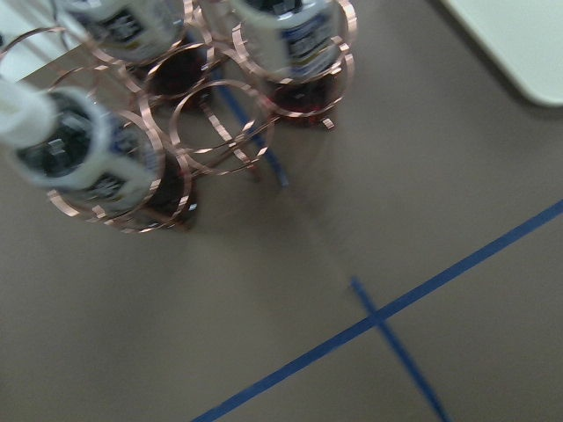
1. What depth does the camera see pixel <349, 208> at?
The depth of pixel <349, 208> is 37.3 centimetres.
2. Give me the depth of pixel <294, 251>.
Pixel <294, 251> has a depth from the camera of 37.0 centimetres.
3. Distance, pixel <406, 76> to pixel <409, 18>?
The estimated distance from pixel <409, 18> to pixel <406, 76> is 6.4 centimetres.
